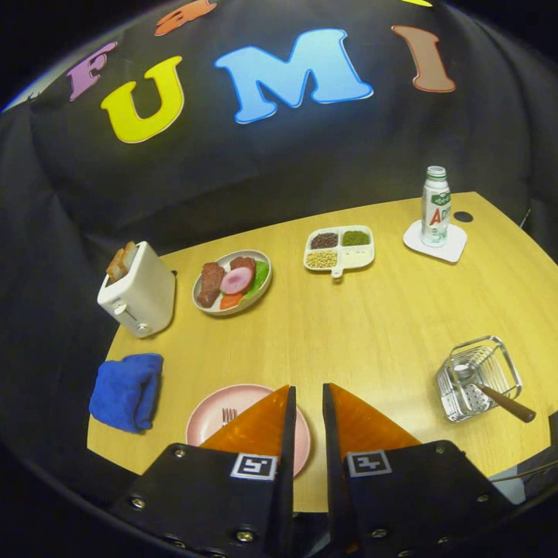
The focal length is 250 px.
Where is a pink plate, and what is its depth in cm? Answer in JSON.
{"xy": [239, 396], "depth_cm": 33.9}
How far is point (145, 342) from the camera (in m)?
0.473
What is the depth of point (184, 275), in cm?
65.5
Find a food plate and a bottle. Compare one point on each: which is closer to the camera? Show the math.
Food plate: at (353, 256), depth ≈ 53.9 cm
Bottle: at (435, 202), depth ≈ 43.6 cm
Depths: 43.6 < 53.9
Closer to the camera: bottle
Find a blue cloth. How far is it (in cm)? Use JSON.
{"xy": [125, 392], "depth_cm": 30.0}
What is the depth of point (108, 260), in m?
0.687
